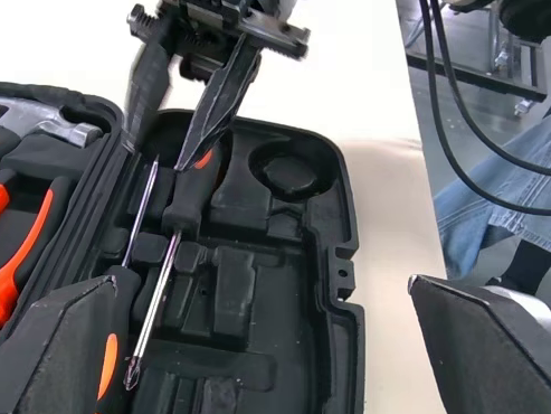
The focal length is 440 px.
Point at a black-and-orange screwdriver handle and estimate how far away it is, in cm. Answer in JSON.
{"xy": [196, 184], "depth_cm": 26.3}
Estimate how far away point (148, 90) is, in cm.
23.4
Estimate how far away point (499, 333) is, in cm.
7.1
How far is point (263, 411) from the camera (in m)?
0.203
